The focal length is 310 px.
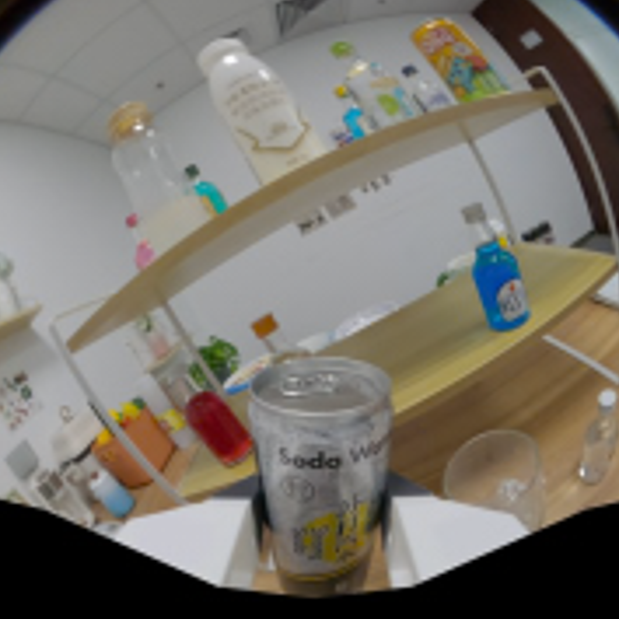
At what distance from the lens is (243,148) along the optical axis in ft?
0.605

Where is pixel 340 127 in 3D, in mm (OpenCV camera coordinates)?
(206, -1240, 1803)

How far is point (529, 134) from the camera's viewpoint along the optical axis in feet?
5.659

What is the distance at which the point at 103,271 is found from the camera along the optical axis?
1.314 meters

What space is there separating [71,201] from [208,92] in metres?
1.274

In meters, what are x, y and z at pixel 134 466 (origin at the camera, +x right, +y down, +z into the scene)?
(-0.423, 0.371, 0.571)

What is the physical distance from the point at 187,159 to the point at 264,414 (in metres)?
2.255

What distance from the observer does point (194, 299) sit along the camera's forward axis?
2.079 metres

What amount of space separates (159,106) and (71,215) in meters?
1.184

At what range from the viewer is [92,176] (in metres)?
1.451

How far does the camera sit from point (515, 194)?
185.3 cm

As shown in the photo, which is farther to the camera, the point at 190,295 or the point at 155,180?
the point at 190,295

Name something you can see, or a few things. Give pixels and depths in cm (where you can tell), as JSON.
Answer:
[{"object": "silver soda can", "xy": [323, 480], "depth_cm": 8.6}, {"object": "red bottle", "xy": [215, 424], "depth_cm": 22.7}, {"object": "empty clear glass", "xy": [491, 470]}, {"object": "two-tier wooden shelf", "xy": [442, 127], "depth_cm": 16.1}, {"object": "blue bottle", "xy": [498, 281], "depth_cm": 19.2}, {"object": "tan lid", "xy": [131, 120], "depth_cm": 17.2}]

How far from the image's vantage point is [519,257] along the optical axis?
31.3 centimetres

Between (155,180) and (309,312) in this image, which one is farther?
(309,312)

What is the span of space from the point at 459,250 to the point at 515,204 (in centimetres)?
67.1

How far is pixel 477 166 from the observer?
5.988 ft

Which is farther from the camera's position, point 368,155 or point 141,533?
point 368,155
